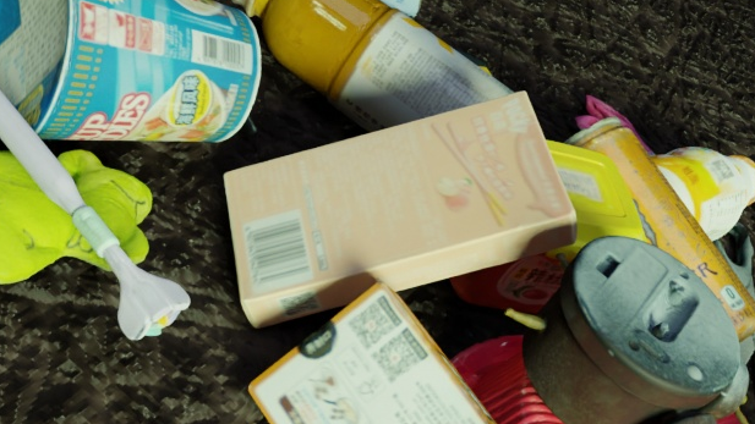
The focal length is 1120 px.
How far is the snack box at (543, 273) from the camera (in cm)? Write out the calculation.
Edge pixels: (603, 153), (494, 309)
True size ≈ 10.2 cm
Apparent size = √((603 − 494)² + (309 − 153)²) = 190 px
Depth = focal length × true size ÷ apparent size = 1120 × 10.2 ÷ 190 = 60.1 cm
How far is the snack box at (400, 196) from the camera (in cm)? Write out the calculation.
Edge pixels: (233, 254), (556, 165)
True size ≈ 16.0 cm
Apparent size = √((556 − 233)² + (254 − 165)²) = 335 px
Depth = focal length × true size ÷ apparent size = 1120 × 16.0 ÷ 335 = 53.5 cm
